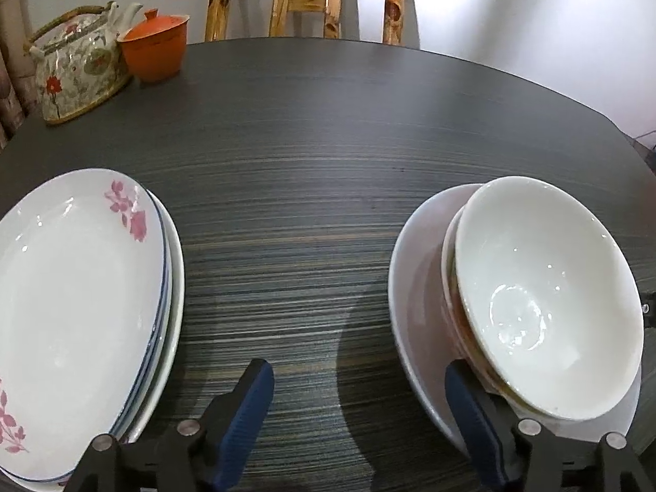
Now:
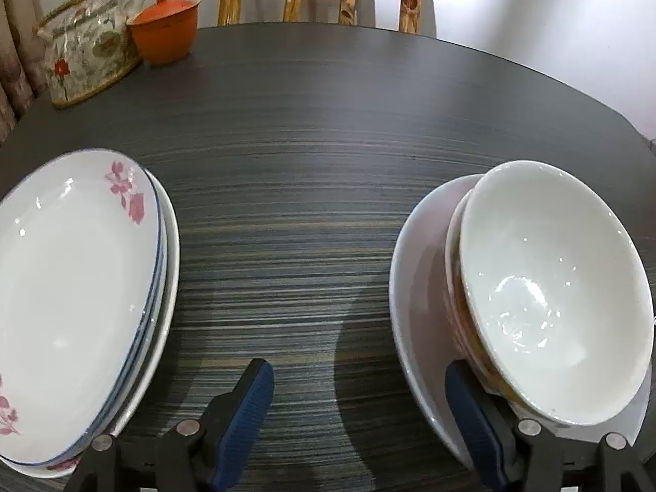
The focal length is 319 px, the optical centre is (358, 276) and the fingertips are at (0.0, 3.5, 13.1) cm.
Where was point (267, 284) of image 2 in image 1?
[267, 297]
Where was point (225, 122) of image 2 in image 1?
[218, 140]
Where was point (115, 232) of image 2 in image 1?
[117, 250]
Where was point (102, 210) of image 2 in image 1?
[102, 228]
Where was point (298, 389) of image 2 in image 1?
[302, 396]
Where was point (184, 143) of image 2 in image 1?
[179, 160]
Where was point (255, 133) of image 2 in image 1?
[248, 150]
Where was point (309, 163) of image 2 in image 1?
[302, 178]
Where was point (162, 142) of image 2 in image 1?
[157, 160]
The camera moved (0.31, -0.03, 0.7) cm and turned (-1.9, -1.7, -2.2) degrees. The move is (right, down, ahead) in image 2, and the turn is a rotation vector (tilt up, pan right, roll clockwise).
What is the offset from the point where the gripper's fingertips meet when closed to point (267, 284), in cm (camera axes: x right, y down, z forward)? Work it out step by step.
Match in image 1: (267, 297)
Lens distortion: small
Corrected for the turn = (267, 297) rotated by (1.9, 1.7, 2.2) degrees = (277, 283)
Shift in x = 277 - 267 = 10 px
Pixels from centre = 277 - 358 = -81 px
Depth = (focal length * move right - pixels from centre * move ahead) / shift = (319 * 0.31 - (-81) * 0.7) / 10 = (98.89 - (-56.7)) / 10 = 155.59 / 10 = 15.6 cm
Right of the camera ~ -4.6 cm
Down from the camera ~ 0.4 cm
Offset = (right, down, depth) - fingertips = (-4.6, 0.4, 15.6) - (0.0, 3.5, 13.1) = (-4.6, -3.1, 2.5) cm
Between the fingers? no
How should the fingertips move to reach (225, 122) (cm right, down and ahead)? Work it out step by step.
Match in image 1: (218, 140)
Lens distortion: too large to triangulate
Depth ~ 21.5 cm
Right of the camera ~ -10.4 cm
Down from the camera ~ -12.1 cm
Offset = (right, down, depth) - fingertips = (-10.4, -12.1, 21.5) - (0.0, 3.5, 13.1) = (-10.4, -15.6, 8.4) cm
Between the fingers? no
